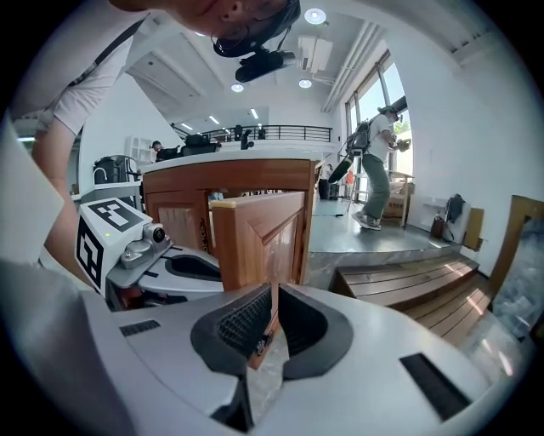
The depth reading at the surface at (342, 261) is 80.3cm.
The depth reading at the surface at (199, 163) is 31.8cm.
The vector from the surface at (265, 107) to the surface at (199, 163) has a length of 832.3cm.
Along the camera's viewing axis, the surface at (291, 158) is 30.0cm out.
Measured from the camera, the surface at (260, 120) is 636.7cm away.
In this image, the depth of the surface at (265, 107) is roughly 599.3cm.
